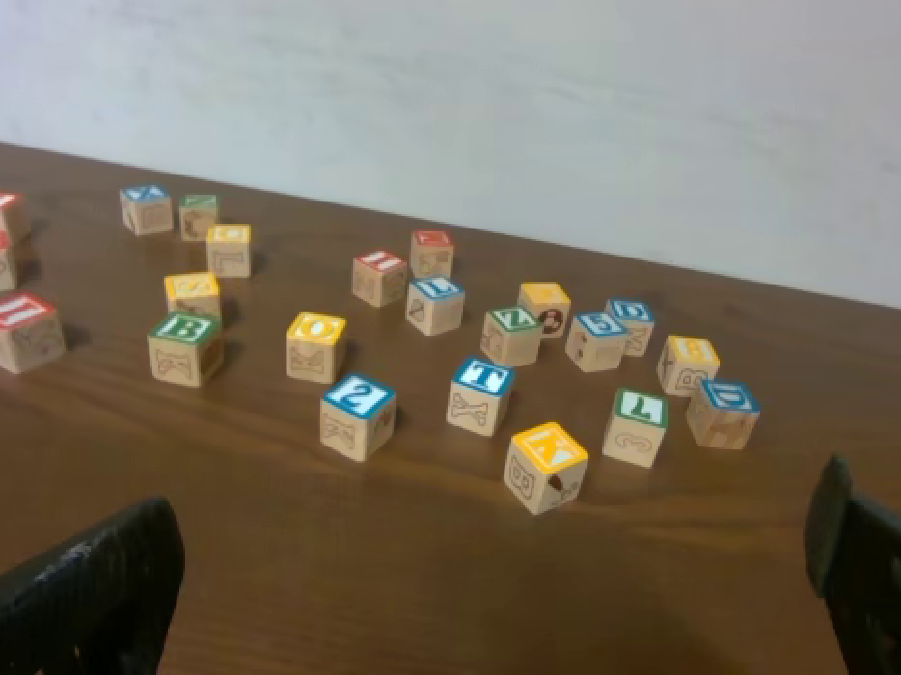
Prompt: If this photo were flipped horizontally, which side of the cube located at [20, 330] would the yellow block located at [315, 328] appear on, right or left?
Response: left

Prompt: If a plate must go to the left of both the yellow block located at [315, 328] and the cube located at [20, 330] in the image, which one must it go beside, the yellow block located at [315, 328] or the cube located at [20, 330]?
Response: the cube

